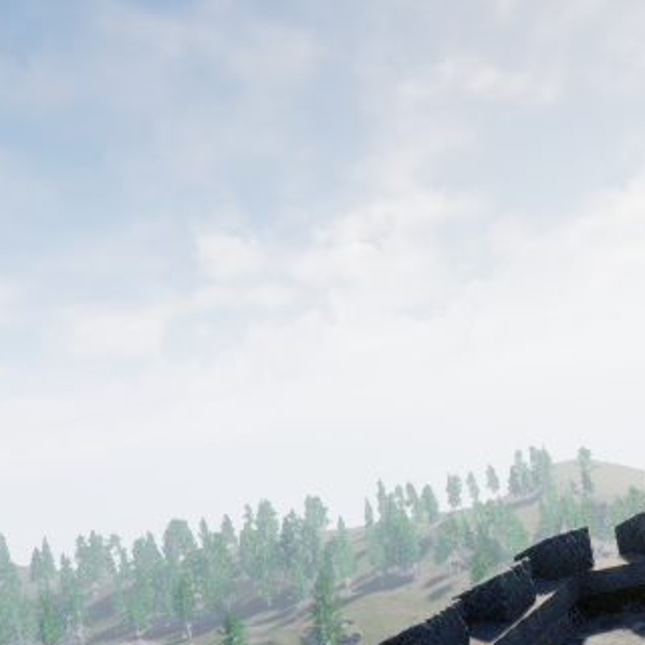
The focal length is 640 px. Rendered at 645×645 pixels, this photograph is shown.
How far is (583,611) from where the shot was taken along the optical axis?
44.4 ft

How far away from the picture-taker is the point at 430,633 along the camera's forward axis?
30.7 ft

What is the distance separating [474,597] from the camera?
38.4ft

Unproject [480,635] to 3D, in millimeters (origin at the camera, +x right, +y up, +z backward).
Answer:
(2887, -5775, -10754)

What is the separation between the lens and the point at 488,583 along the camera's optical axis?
37.9ft

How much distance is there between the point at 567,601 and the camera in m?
12.9

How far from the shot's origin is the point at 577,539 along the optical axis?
553 inches

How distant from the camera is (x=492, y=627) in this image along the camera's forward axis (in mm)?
11071

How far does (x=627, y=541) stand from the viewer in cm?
1499

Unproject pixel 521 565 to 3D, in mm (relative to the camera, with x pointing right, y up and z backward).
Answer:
(4004, -4979, -12050)

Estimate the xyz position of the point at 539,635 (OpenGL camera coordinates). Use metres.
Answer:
(4.27, -6.25, -11.57)

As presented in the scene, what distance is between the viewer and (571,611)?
13.0 meters

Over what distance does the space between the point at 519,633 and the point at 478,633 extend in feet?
2.63
